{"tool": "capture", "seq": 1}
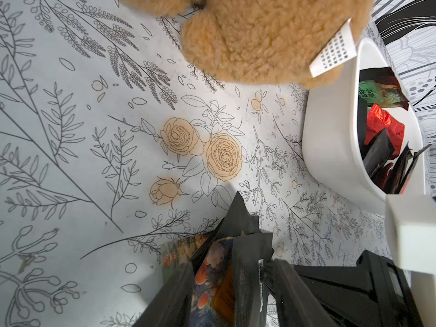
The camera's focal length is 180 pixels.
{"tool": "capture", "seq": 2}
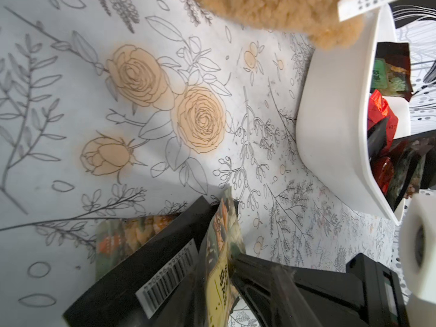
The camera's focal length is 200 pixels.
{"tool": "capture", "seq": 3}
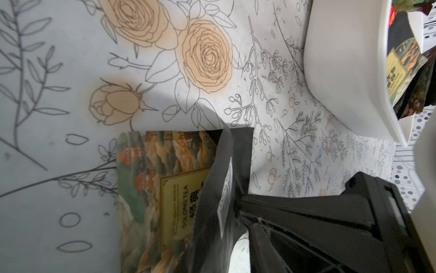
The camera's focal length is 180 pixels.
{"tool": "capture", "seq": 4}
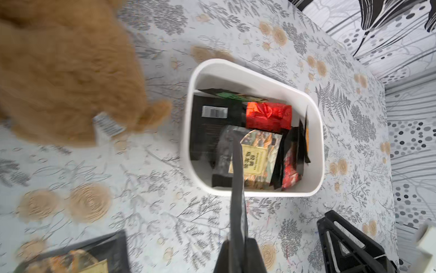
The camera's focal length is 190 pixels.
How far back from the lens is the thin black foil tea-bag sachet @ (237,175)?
0.107 metres
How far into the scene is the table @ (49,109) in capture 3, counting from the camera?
0.069 metres
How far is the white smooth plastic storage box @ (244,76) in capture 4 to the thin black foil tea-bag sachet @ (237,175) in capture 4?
0.198 metres
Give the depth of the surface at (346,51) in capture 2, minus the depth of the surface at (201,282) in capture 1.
0.059 metres
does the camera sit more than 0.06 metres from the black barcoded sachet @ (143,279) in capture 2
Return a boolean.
true
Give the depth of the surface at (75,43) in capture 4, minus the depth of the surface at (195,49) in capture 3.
0.038 metres
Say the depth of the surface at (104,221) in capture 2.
0.096 metres
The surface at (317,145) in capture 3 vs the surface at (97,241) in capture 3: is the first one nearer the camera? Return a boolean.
false
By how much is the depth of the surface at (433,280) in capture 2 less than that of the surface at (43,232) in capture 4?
0.132 metres
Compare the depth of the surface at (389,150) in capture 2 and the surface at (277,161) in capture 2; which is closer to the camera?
the surface at (277,161) in capture 2
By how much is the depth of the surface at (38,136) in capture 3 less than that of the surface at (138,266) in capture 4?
0.156 metres
